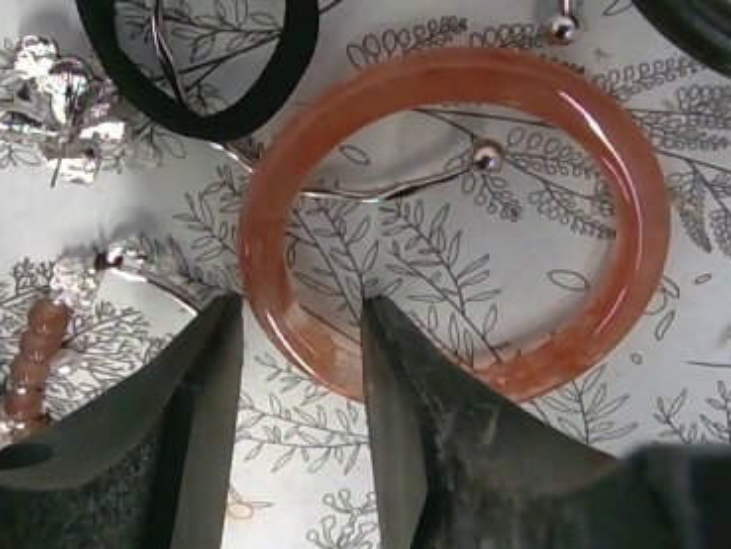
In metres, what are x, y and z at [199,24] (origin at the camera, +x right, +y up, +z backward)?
(-0.027, 0.040, -0.121)

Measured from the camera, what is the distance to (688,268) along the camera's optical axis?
147mm

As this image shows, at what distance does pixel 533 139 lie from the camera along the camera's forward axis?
133 mm

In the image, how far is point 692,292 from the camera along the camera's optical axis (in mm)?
150

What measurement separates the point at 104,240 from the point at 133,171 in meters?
0.017

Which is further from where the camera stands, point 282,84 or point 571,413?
point 571,413

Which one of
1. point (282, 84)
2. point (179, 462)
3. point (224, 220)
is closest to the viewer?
point (179, 462)

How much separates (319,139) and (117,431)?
0.063 m

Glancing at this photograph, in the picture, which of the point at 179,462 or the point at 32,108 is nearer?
the point at 179,462

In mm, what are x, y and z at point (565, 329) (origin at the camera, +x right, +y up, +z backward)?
(38, -10, -154)

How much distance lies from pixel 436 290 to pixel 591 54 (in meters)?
0.051

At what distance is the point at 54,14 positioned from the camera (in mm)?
122

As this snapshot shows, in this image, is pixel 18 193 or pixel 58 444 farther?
pixel 18 193

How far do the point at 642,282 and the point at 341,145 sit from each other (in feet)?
0.197

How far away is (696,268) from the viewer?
14.7cm

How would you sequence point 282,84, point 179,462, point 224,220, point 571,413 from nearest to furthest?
point 179,462 < point 282,84 < point 224,220 < point 571,413

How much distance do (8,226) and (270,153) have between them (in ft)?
0.182

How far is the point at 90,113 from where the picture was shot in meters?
0.130

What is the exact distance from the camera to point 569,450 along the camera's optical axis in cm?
7.9

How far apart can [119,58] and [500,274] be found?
0.258 ft

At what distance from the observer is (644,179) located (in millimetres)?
132

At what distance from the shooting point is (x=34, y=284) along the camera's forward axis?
15.1cm

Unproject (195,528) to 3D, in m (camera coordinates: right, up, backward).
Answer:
(-0.019, -0.028, -0.087)
